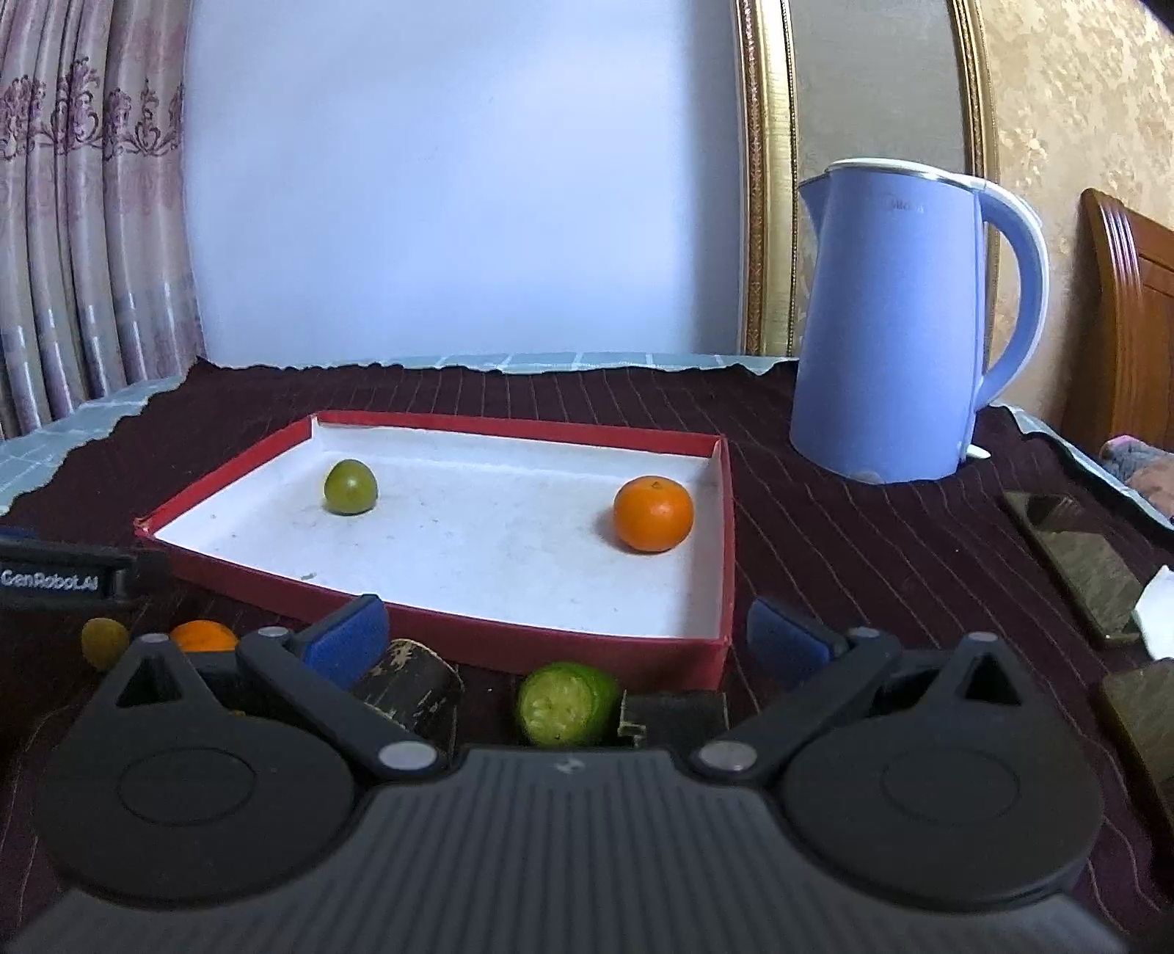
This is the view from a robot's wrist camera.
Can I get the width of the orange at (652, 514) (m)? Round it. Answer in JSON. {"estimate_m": 0.04}
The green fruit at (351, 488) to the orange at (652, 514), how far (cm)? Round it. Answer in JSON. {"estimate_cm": 18}
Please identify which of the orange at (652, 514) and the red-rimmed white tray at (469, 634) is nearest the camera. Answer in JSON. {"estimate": "red-rimmed white tray"}
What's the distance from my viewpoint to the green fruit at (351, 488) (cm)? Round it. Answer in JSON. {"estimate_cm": 32}
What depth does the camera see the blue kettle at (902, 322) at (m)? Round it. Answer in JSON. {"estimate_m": 0.31}
